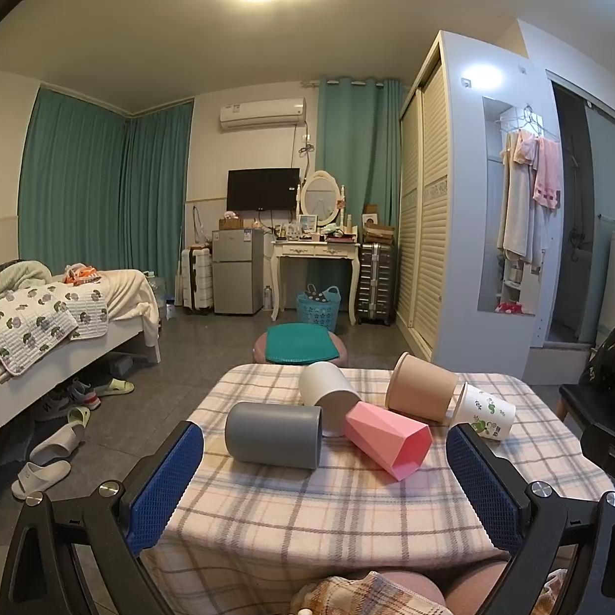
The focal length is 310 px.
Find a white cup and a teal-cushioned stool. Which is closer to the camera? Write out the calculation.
White cup: at (325, 387), depth ≈ 38.2 cm
Teal-cushioned stool: at (286, 342), depth ≈ 85.0 cm
Depths: 38.2 < 85.0
Closer: white cup
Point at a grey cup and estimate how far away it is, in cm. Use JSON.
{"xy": [261, 432], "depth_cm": 30.7}
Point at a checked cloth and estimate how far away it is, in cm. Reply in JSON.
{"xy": [250, 533], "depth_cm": 23.6}
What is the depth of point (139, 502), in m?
0.06
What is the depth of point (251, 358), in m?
1.92
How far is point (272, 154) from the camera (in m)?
2.68
